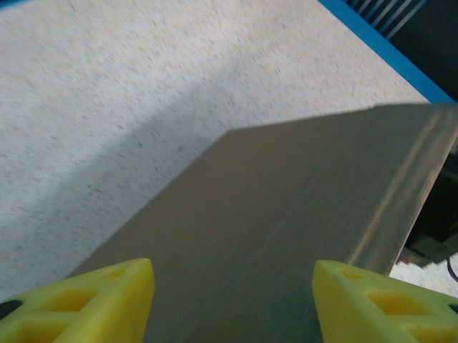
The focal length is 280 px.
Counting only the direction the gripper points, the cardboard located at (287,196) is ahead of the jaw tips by 6.6 centimetres.
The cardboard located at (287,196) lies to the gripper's right.
